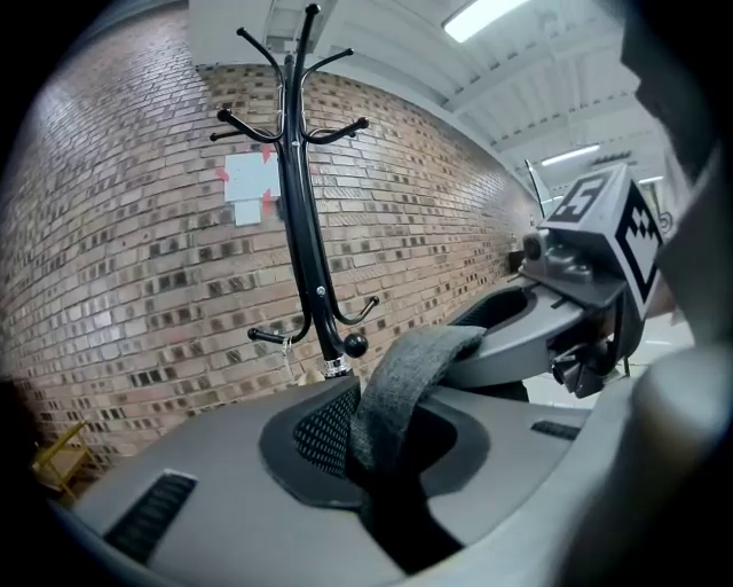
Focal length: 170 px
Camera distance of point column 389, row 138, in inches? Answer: It's 32.8 in away.
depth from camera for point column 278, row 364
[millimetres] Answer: Maybe 555 mm.
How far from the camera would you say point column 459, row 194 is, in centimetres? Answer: About 118.0 cm.
